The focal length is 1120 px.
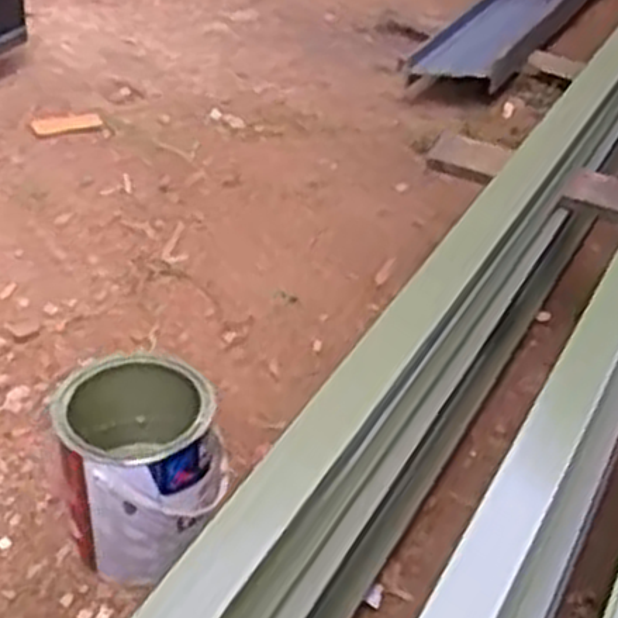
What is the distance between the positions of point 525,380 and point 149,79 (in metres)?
1.021

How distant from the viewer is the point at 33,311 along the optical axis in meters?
1.600

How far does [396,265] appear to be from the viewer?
1776 millimetres

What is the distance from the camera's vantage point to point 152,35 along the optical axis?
7.822 ft

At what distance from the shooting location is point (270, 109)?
2154mm

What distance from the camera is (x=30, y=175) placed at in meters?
1.900

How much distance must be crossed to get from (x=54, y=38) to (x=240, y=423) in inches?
46.05

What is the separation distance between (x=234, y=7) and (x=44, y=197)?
952mm

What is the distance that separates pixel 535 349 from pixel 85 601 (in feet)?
2.505

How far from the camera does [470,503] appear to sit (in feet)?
4.628

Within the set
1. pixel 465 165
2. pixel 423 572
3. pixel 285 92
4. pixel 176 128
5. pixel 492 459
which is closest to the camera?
pixel 423 572

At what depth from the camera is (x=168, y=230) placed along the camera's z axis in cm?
177.8

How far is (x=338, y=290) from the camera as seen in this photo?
5.603 ft

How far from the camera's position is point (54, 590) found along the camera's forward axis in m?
1.223

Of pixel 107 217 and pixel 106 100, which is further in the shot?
pixel 106 100

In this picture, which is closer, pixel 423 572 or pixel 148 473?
pixel 148 473

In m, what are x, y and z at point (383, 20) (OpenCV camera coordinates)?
(0.178, -0.689, 2.652)

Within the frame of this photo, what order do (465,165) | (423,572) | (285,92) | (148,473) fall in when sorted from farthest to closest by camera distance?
(285,92) > (465,165) > (423,572) > (148,473)

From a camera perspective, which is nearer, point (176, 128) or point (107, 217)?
point (107, 217)

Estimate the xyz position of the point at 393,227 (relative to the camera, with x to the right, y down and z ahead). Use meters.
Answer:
(0.139, -0.134, 1.835)

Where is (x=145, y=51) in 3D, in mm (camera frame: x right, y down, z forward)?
(-335, -530, 2301)

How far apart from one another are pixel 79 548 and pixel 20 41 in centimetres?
120.2

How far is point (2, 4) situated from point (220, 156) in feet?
1.672
